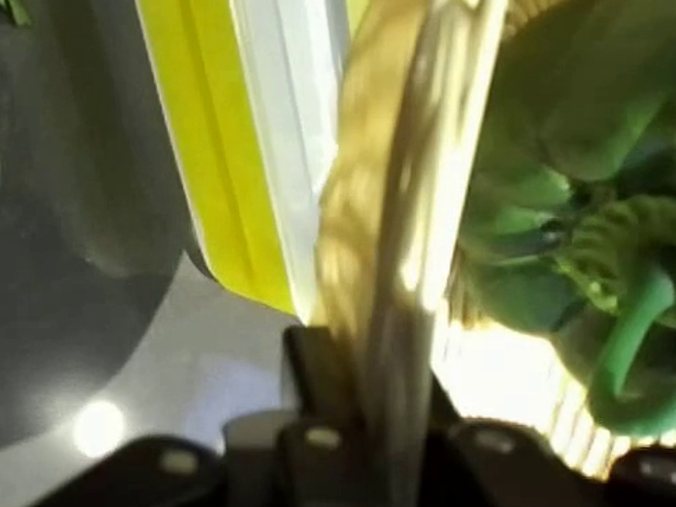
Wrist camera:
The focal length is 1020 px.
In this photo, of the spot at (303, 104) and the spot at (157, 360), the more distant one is the spot at (157, 360).
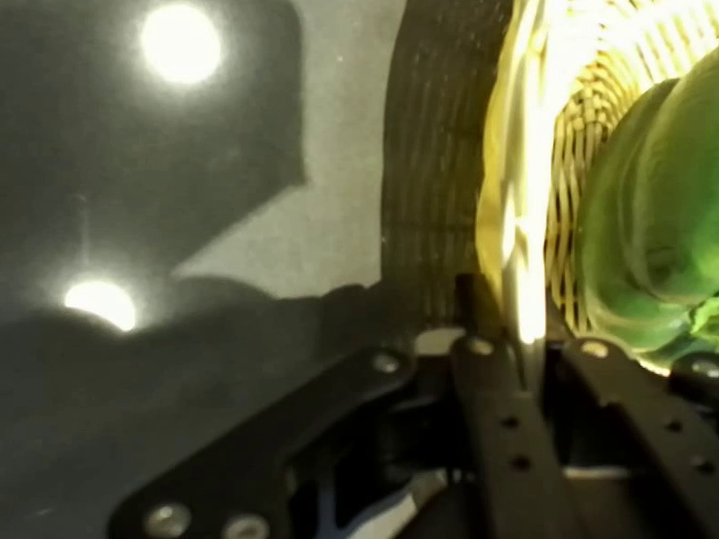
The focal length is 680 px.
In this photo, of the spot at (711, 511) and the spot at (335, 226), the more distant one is the spot at (335, 226).
